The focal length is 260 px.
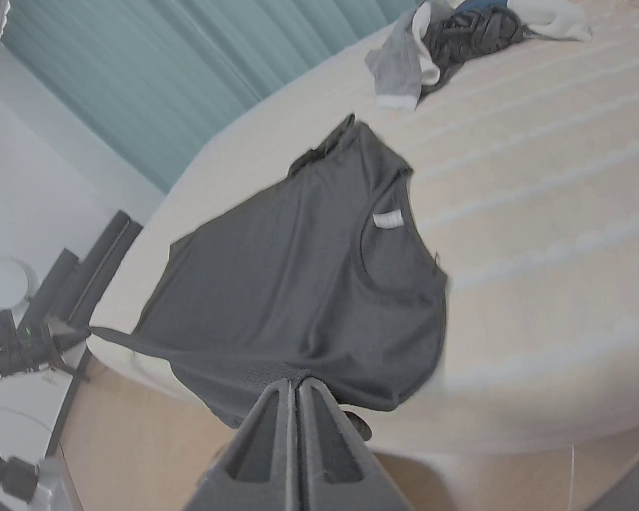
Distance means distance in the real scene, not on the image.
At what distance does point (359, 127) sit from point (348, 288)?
1.005 feet

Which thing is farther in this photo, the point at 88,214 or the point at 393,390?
the point at 88,214

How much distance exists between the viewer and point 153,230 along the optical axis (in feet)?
3.125

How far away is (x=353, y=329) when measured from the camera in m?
0.226

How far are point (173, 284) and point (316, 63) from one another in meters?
1.632

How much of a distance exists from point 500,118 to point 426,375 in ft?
1.078

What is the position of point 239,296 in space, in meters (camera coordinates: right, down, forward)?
(-0.114, 0.060, 0.358)

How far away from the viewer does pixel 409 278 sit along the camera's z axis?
0.766ft

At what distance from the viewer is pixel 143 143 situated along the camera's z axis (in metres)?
2.026

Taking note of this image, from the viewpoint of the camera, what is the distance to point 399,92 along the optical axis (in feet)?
1.372

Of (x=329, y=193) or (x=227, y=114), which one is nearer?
(x=329, y=193)

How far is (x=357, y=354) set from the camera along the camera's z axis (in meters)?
0.207

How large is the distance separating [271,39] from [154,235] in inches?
55.84

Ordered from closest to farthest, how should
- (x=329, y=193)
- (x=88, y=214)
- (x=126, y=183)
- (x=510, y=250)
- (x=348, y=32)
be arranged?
(x=510, y=250)
(x=329, y=193)
(x=348, y=32)
(x=88, y=214)
(x=126, y=183)

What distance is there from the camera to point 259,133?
0.870 m

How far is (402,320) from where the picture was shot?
0.214 meters

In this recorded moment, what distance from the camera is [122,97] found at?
1.623m

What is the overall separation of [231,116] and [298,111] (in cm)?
135.2

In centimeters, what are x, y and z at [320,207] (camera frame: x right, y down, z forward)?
(0.3, -7.1, 38.1)

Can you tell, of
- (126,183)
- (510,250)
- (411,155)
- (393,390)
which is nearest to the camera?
(393,390)

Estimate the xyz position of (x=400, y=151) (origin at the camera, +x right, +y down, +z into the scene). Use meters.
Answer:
(0.121, -0.149, 0.358)

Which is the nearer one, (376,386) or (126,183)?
(376,386)

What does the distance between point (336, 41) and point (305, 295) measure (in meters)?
1.709
